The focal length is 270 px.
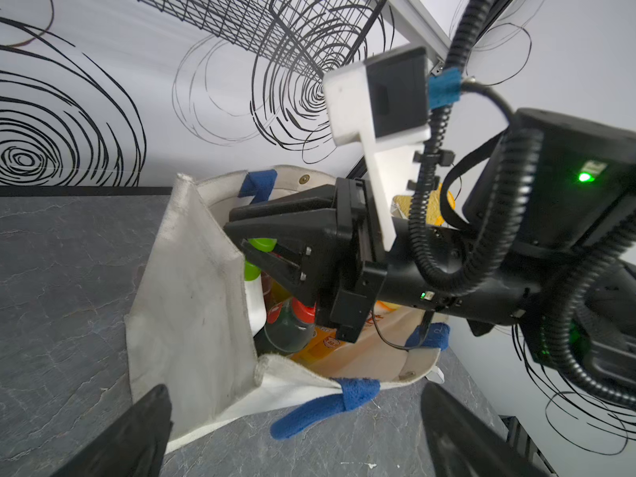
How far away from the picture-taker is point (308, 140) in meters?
0.655

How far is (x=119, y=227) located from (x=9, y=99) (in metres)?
0.179

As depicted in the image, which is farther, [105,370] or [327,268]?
[105,370]

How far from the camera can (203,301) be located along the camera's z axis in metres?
0.195

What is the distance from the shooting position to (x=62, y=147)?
1.149ft

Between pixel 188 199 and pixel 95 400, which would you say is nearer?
pixel 188 199

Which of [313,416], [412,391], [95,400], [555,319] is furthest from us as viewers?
[412,391]

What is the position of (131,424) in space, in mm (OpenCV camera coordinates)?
(-52, 48, 69)

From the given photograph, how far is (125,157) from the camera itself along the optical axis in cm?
41.4

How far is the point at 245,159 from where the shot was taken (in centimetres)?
57.8

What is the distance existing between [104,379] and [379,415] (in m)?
0.410

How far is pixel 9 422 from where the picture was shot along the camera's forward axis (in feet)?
0.703

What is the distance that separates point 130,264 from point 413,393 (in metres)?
0.550

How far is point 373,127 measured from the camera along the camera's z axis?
12.7cm

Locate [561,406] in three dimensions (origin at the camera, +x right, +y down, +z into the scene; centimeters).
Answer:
(53.8, 34.9, 63.8)

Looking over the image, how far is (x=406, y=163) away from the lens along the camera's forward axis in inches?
5.42

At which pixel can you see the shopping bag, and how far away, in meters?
(188, 315), 0.215 meters

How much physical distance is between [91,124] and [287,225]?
15.29 inches
